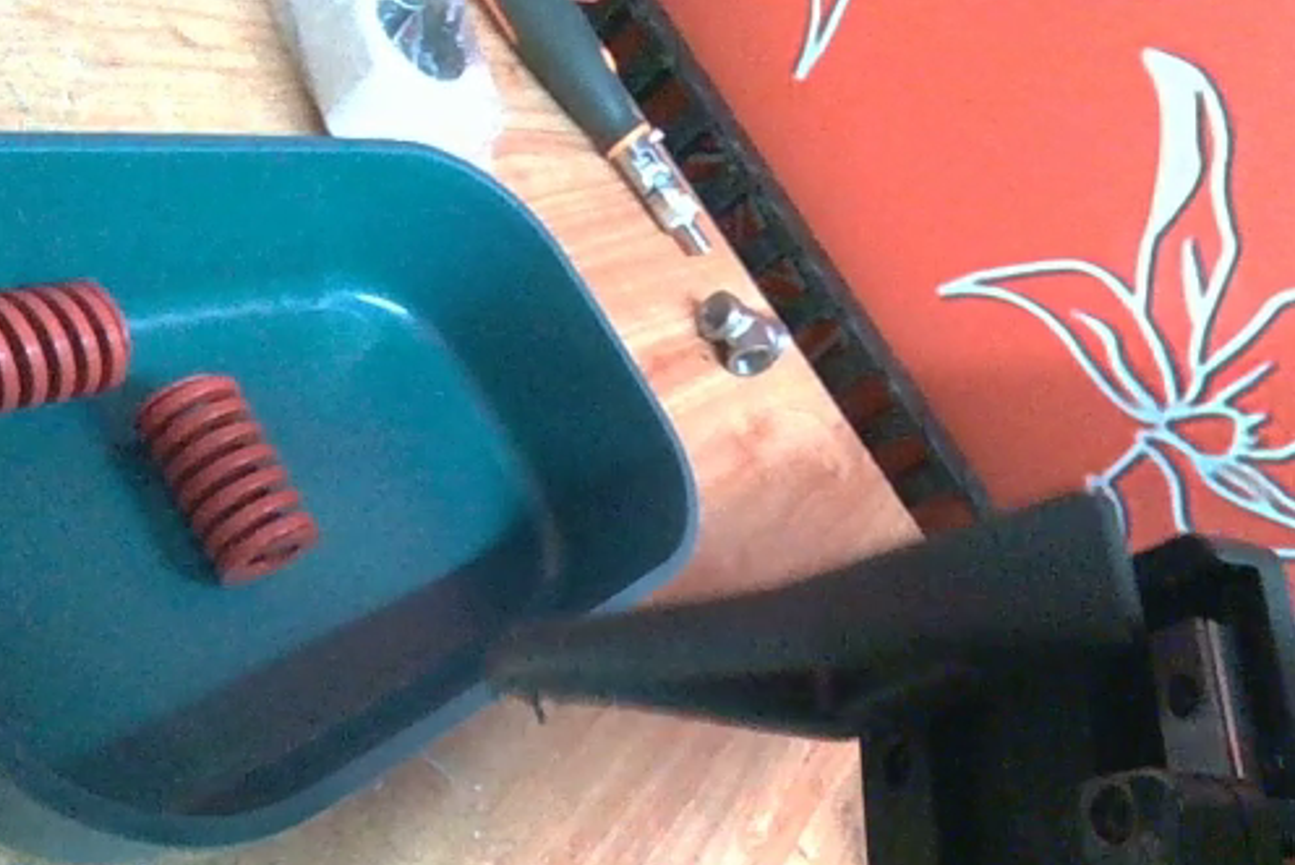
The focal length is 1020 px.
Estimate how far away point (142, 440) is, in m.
0.278
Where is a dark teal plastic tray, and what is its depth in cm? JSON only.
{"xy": [103, 701], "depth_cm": 24.8}
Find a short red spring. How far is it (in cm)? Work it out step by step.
Position in the image: (202, 432)
Edge pixels: (179, 501), (272, 449)
Size in pixels = √((272 - 179)² + (501 - 449)²) = 107 px
True size ≈ 2.8 cm
Distance = focal length · true size / size in pixels = 1020 · 2.8 / 107 = 26.7 cm
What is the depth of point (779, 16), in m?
0.638
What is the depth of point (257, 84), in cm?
38.7
